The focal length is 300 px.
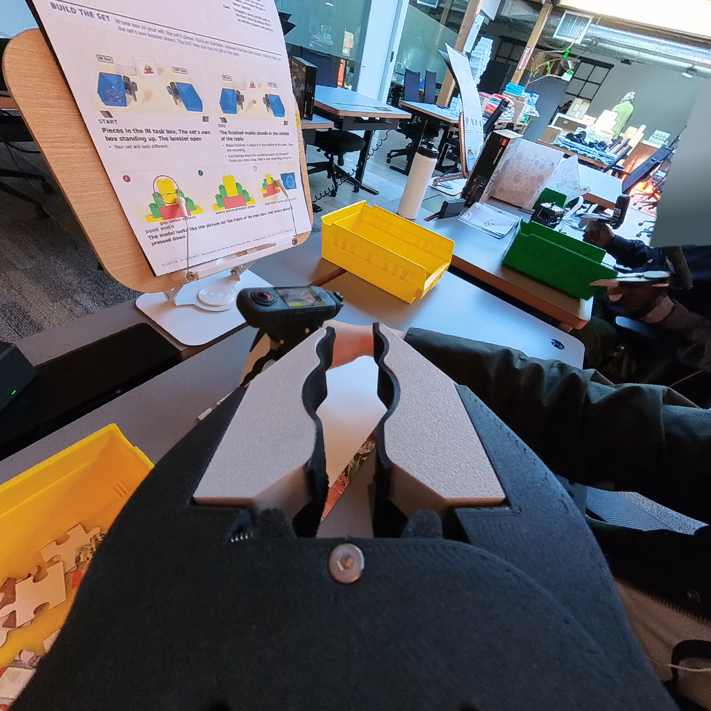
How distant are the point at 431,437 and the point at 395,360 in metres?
0.036

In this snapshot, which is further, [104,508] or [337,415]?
[337,415]

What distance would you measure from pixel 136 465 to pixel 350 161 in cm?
424.5

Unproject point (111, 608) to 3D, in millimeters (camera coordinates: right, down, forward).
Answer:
(-40, 41, 49)

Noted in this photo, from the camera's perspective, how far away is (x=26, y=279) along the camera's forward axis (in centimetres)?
143.2

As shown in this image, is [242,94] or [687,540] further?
[242,94]

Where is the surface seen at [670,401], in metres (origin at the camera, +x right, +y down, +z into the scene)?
(0.359, 0.052, 0.340)

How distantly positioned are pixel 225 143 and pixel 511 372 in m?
0.471

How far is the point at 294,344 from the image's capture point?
0.375 m

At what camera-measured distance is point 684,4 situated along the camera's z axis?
4.113 metres

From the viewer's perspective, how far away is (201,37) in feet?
1.117

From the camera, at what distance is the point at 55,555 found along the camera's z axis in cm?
27.9

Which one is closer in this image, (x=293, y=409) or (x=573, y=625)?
(x=573, y=625)

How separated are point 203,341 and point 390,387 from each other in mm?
478

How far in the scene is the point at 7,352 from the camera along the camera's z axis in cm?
35.1

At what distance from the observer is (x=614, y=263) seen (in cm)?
110.4

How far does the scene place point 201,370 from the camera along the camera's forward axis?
0.458 metres

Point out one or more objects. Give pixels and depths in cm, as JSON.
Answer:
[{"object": "dark sleeve", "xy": [538, 404], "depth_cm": 35.5}, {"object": "empty yellow bin", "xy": [384, 250], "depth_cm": 65.9}, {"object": "green bin", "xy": [554, 261], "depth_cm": 85.0}, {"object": "wooden stand", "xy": [68, 139], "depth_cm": 28.3}, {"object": "board", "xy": [346, 407], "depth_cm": 47.0}]
